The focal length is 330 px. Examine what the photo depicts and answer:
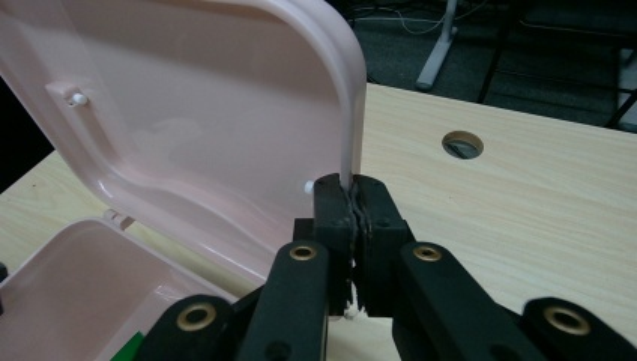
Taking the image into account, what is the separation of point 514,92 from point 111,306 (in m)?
1.540

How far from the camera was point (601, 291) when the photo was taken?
0.289 metres

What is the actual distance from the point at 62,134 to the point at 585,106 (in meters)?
1.630

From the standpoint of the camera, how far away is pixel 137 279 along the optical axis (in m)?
0.302

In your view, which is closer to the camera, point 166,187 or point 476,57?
point 166,187

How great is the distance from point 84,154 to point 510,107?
4.750 feet

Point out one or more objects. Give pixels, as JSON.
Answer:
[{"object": "lid", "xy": [187, 127]}]

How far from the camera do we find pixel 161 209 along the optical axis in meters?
0.234

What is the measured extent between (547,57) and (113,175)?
1788 mm

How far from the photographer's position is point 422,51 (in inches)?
62.19

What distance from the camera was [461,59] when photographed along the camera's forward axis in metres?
1.518

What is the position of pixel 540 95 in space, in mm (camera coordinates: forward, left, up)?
(1327, -910, 346)

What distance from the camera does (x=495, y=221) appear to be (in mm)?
340

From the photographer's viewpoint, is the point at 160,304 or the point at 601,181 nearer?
the point at 160,304

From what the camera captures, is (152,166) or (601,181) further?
(601,181)

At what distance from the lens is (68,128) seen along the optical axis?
0.697ft

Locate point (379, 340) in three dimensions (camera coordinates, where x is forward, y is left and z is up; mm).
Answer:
(284, -54, -140)

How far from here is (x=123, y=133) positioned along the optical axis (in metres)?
0.224
